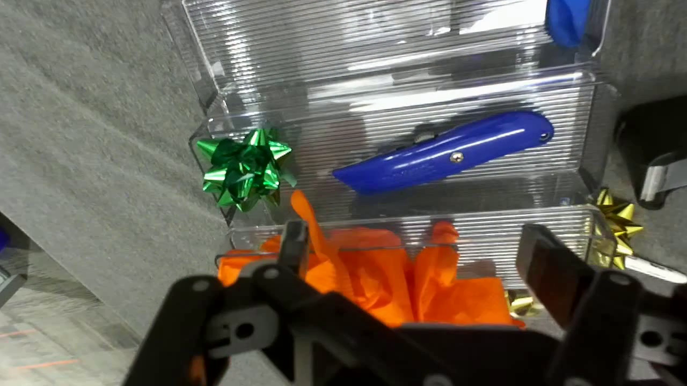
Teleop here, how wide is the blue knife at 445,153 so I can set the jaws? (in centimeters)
3 cm

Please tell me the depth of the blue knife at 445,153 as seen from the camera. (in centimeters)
25 cm

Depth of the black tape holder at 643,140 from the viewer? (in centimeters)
25 cm

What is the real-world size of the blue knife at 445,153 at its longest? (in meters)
0.13 m

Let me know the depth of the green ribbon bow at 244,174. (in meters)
0.27 m

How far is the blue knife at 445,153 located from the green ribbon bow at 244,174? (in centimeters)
13 cm

